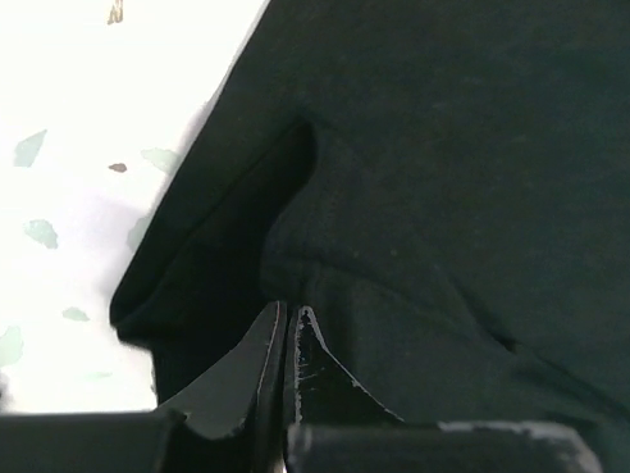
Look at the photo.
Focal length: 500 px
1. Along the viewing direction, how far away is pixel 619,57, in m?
It's roughly 0.209 m from the lens.
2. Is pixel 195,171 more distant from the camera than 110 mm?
yep
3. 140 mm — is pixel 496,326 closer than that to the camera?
nope
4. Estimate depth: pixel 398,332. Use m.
Roughly 0.211 m from the viewpoint.
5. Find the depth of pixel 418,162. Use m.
Pixel 418,162 sits about 0.192 m away.
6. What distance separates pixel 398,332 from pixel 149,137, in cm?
Roughly 12.6 cm.
